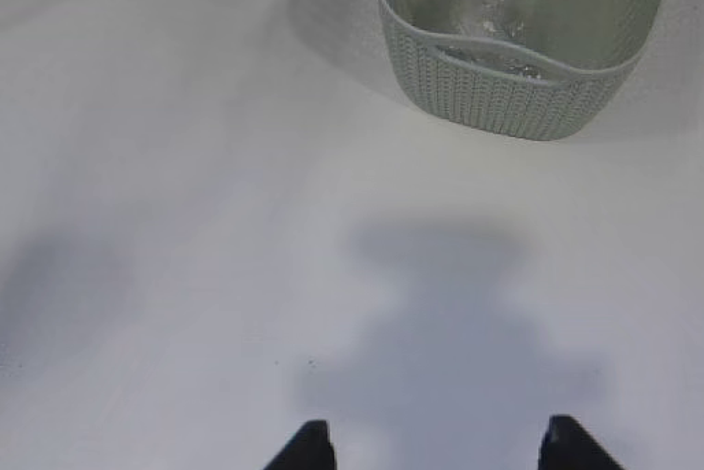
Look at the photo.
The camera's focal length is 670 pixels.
Q: To point the jaws dead-on at the basket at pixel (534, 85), how much should they move horizontally and vertically in the gripper's frame?
A: Right 2.3 in / up 1.1 in.
Q: Question for the scene: gripper goes 8 in ahead in its facing direction — is the basket still beyond it?
A: Yep.
